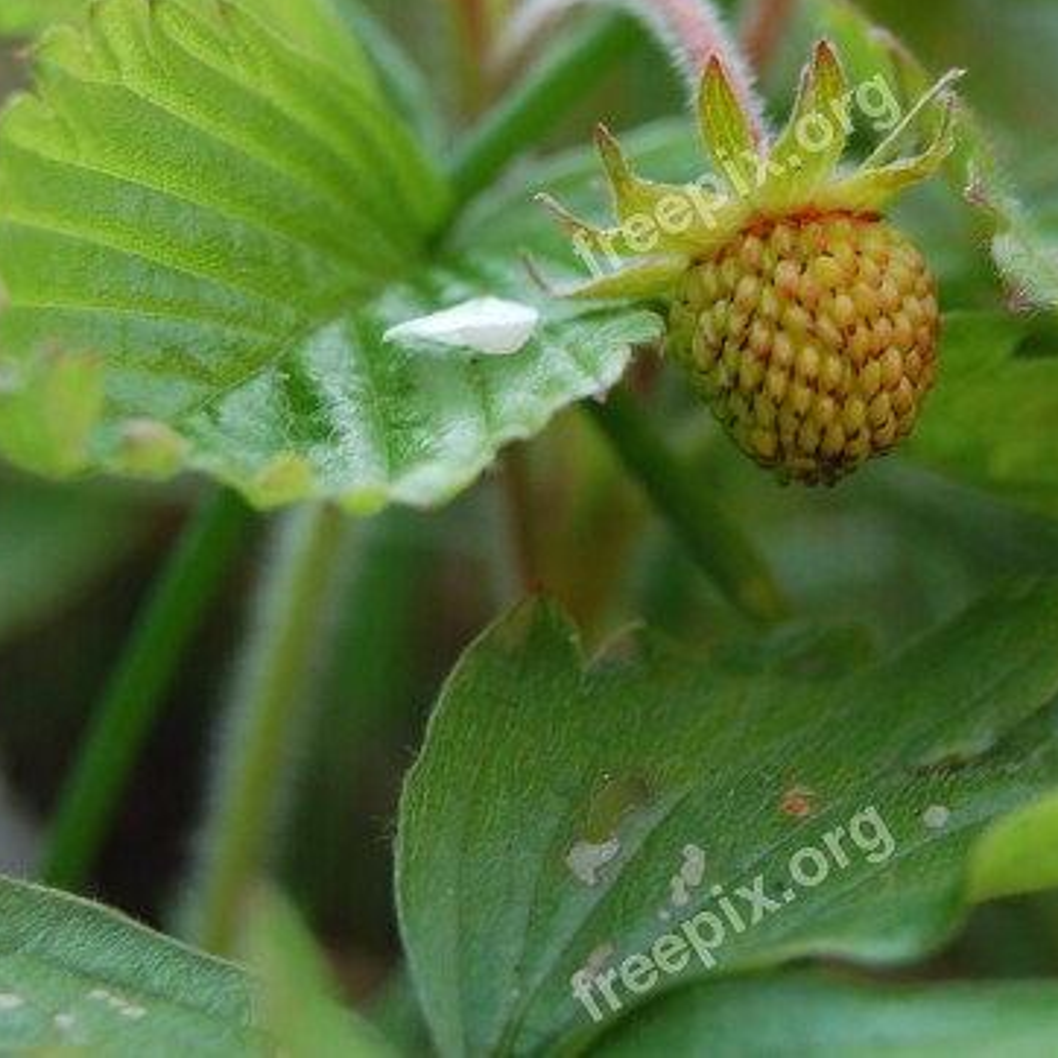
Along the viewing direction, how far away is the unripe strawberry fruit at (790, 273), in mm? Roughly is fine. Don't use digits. one hundred forty-six millimetres
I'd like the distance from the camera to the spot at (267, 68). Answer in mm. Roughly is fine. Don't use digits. one hundred fifty-six millimetres
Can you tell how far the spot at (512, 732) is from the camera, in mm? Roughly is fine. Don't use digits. one hundred fifty millimetres
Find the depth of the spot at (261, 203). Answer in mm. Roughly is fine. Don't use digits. one hundred fifty-seven millimetres
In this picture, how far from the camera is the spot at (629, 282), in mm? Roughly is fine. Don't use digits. one hundred forty-nine millimetres
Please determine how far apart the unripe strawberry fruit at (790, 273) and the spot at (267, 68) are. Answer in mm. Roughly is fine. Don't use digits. twenty-seven millimetres
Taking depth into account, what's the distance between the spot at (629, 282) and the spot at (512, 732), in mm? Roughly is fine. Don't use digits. twenty millimetres
